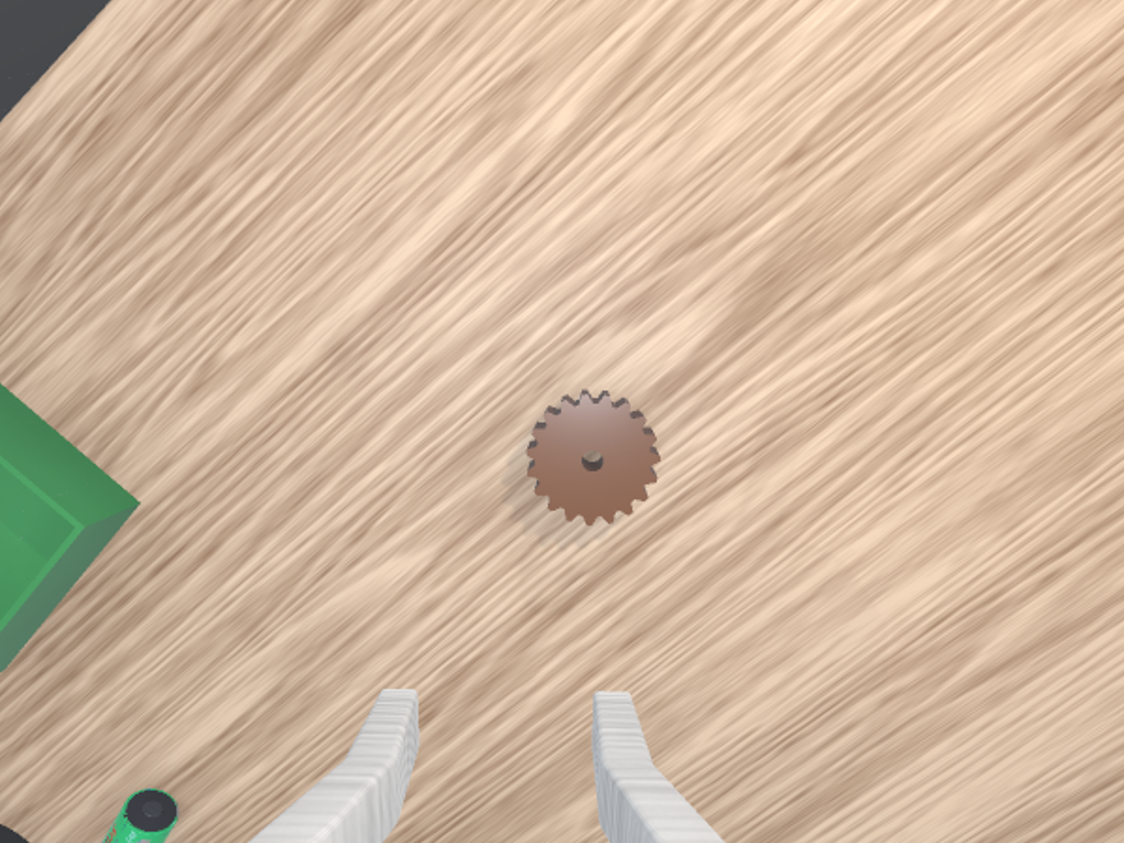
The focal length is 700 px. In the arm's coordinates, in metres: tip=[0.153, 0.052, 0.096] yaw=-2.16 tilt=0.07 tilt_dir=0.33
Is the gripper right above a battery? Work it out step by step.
Battery: at (136, 836)
Going straight down, the gripper lands at: (540, 541)
Offset right in the image ≈ -0.187 m
Offset up in the image ≈ -0.141 m
Image right, in the arm's axes = (cos(yaw), sin(yaw)) = (cos(-2.16), sin(-2.16)) = (-0.556, -0.831)
Image up, in the arm's axes = (-sin(yaw), cos(yaw)) = (0.831, -0.556)
Move = offset right × image right + offset up × image up = -0.187 × (-0.556, -0.831) + (-0.141) × (0.831, -0.556) = (-0.013, 0.234) m
Goal = tip + move = (0.153, 0.052) + (-0.013, 0.234) = (0.140, 0.286) m
Distance to move = √((-0.013)² + 0.234²) = 0.234 m
Lined up (within 0.02 m)? 0.234 ≥ 0.02, so no
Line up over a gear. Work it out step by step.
Gear: at (592, 479)
Going straight down, the gripper lands at: (540, 541)
Offset right in the image ≈ 0.023 m
Offset up in the image ≈ 0.034 m
Image right, in the arm's axes = (cos(yaw), sin(yaw)) = (cos(-2.16), sin(-2.16)) = (-0.556, -0.831)
Image up, in the arm's axes = (-sin(yaw), cos(yaw)) = (0.831, -0.556)
Move = offset right × image right + offset up × image up = 0.023 × (-0.556, -0.831) + 0.034 × (0.831, -0.556) = (0.015, -0.038) m
Goal = tip + move = (0.153, 0.052) + (0.015, -0.038) = (0.168, 0.014) m
Distance to move = √(0.015² + (-0.038)²) = 0.041 m
Lined up already (within 0.02 m)? 0.041 ≥ 0.02, so no
